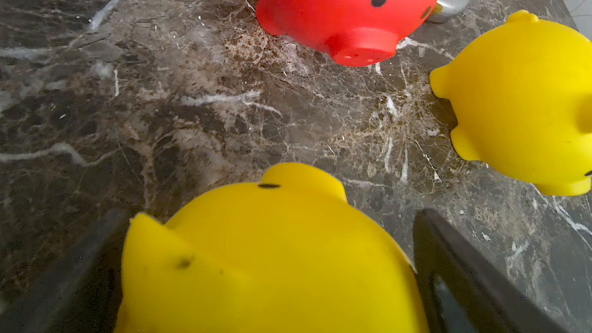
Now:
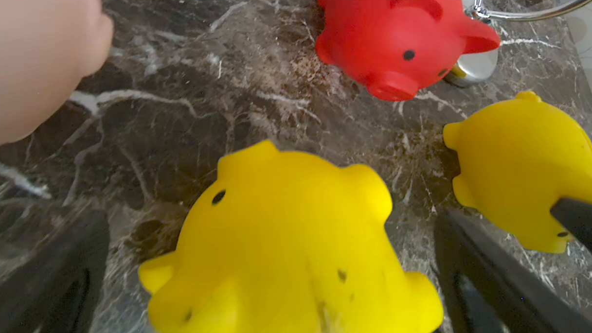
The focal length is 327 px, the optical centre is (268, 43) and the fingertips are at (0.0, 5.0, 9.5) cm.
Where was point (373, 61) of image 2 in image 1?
[333, 18]
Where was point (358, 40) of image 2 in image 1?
out of view
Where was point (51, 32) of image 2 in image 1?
out of view
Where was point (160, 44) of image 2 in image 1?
[2, 70]
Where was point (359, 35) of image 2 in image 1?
out of view
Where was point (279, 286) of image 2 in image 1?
out of view
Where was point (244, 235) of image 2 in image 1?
out of view
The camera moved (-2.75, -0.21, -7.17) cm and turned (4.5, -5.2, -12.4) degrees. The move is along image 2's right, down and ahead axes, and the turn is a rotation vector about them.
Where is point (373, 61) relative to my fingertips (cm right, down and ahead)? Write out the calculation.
In image 1: (333, 18)
Lens distortion: small
Corrected for the turn = (333, 18) rotated by (-4.5, 5.2, 12.4) degrees = (365, 61)
Disparity in x = 365 − 373 = -8 px, too small to triangulate
Estimated depth ≈ 22.9 cm
Right of the camera = (x − centre x) × depth ÷ focal length = (373 − 268) × 22.9 ÷ 327 = 7.4 cm
Down from the camera = (y − centre y) × depth ÷ focal length = (61 − 43) × 22.9 ÷ 327 = 1.3 cm
From the fingertips = (right, down, depth) − fingertips = (7.4, 1.3, 22.9) − (0.0, 5.0, 9.5) = (7.4, -3.7, 13.4) cm
If I closed now, would that point be between the fingertips? no
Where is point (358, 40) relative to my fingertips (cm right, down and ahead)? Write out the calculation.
In image 1: out of view, so can't triangulate
Estimated depth ≈ 23.1 cm
Right of the camera = (x − centre x) × depth ÷ focal length = (358 − 268) × 23.1 ÷ 327 = 6.4 cm
Down from the camera = (y − centre y) × depth ÷ focal length = (40 − 43) × 23.1 ÷ 327 = -0.2 cm
From the fingertips = (right, down, depth) − fingertips = (6.4, -0.2, 23.1) − (0.0, 5.0, 9.5) = (6.4, -5.2, 13.6) cm
If I closed now, would that point be between the fingertips? no
